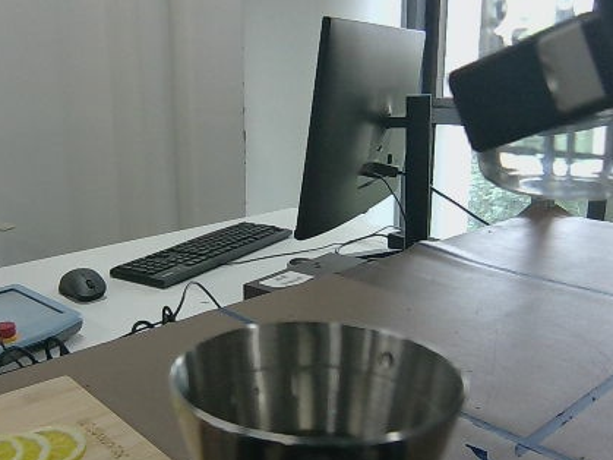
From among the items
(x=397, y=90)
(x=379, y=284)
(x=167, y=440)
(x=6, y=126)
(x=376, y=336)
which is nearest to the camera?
(x=376, y=336)

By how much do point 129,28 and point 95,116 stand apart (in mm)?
381

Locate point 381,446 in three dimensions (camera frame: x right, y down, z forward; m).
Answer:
(0.015, 0.044, 0.140)

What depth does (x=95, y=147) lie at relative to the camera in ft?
9.099

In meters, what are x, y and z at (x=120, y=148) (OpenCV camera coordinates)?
(-0.790, -0.346, 2.848)

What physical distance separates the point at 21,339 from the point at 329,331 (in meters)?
0.818

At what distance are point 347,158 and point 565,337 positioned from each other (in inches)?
17.63

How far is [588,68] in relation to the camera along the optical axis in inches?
8.54

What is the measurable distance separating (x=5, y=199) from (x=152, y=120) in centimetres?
64.4

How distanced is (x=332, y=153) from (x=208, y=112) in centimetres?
155.6

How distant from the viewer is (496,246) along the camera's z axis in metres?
1.111

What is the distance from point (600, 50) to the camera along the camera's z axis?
0.701 feet

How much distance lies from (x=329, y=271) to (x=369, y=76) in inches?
12.32

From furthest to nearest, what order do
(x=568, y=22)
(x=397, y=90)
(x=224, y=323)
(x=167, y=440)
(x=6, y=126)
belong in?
1. (x=6, y=126)
2. (x=397, y=90)
3. (x=224, y=323)
4. (x=167, y=440)
5. (x=568, y=22)

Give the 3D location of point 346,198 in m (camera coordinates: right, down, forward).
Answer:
(0.063, -0.051, 1.114)

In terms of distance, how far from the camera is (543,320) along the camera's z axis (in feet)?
2.660

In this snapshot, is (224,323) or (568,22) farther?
(224,323)

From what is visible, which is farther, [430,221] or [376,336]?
[430,221]

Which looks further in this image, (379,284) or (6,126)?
(6,126)

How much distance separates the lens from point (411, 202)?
1195mm

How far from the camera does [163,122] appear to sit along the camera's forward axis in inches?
103.37

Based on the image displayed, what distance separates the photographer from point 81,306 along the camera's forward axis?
3.644 feet

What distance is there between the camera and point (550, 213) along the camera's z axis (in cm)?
135.1
